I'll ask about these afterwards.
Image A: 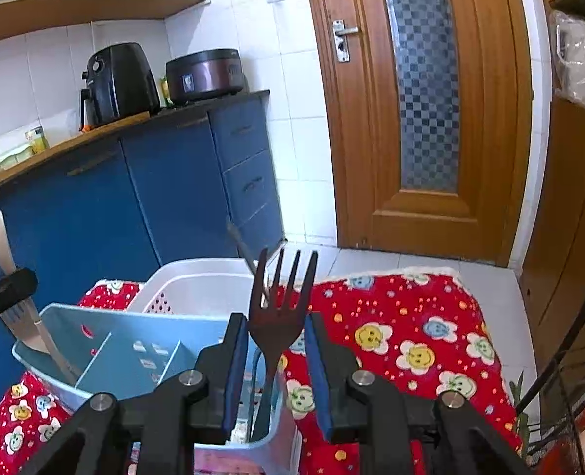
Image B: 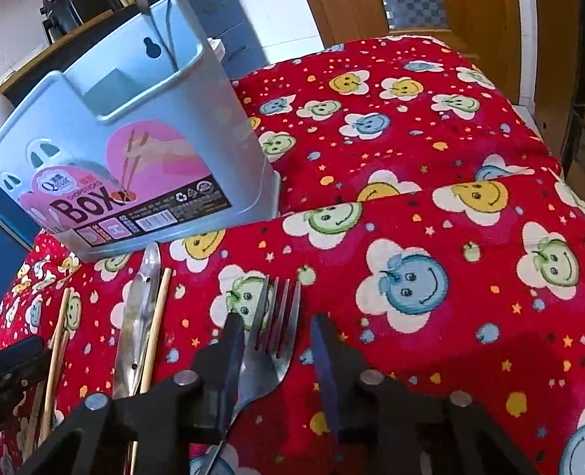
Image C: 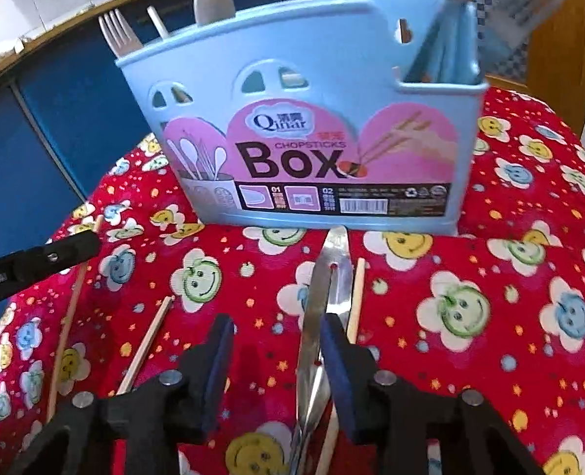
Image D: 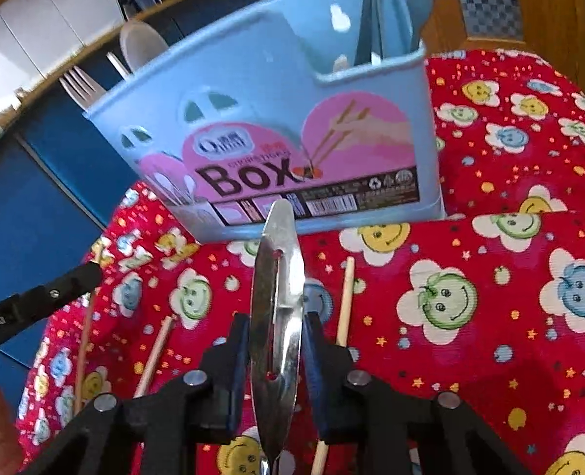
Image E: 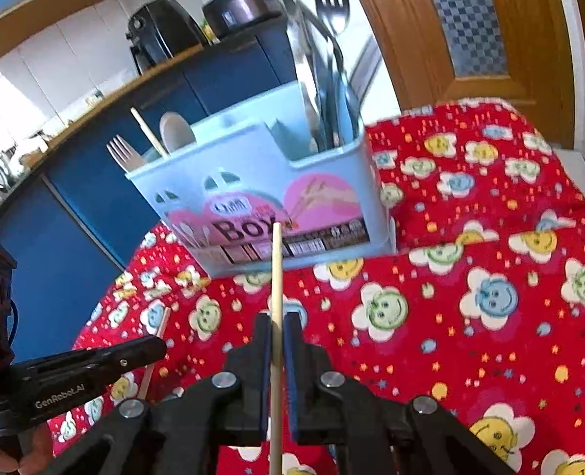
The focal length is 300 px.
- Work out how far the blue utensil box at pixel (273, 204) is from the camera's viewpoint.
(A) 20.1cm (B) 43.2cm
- (A) 20.1cm
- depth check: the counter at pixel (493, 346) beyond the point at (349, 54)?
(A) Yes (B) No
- (B) No
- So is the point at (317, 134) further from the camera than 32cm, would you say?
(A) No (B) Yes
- (A) No
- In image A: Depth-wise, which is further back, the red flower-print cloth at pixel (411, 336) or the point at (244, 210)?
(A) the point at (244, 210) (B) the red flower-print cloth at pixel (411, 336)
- (A) the point at (244, 210)
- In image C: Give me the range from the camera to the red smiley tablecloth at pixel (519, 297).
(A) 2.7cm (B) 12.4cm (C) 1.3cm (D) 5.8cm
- (B) 12.4cm
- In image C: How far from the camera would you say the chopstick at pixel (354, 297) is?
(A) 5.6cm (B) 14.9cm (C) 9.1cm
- (B) 14.9cm
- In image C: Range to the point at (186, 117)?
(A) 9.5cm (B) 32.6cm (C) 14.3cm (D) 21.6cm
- (C) 14.3cm
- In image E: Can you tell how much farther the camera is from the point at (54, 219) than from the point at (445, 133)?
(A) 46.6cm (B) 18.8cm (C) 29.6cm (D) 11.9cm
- (B) 18.8cm
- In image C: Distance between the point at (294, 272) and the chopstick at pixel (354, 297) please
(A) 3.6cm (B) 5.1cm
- (A) 3.6cm
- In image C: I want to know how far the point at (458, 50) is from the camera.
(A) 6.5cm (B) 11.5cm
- (B) 11.5cm
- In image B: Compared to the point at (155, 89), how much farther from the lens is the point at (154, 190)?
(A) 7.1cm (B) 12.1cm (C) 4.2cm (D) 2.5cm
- (C) 4.2cm
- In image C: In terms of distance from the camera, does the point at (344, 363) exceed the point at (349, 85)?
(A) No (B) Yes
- (A) No
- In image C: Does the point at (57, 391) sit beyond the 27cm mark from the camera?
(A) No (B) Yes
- (A) No
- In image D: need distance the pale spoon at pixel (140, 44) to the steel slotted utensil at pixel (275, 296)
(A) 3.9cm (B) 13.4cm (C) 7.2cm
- (B) 13.4cm
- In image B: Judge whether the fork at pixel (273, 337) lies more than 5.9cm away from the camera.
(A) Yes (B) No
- (A) Yes
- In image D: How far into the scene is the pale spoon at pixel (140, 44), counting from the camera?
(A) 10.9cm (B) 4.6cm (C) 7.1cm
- (A) 10.9cm
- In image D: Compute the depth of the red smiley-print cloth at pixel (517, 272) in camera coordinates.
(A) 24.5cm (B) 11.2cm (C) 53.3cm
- (B) 11.2cm
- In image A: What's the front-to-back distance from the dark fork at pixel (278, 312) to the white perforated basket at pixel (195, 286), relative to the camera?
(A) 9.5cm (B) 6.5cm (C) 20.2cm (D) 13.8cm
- (C) 20.2cm
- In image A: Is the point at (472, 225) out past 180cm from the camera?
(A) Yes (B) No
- (B) No
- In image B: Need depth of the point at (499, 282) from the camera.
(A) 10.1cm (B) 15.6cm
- (A) 10.1cm
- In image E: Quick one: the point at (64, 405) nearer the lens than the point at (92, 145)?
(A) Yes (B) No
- (A) Yes
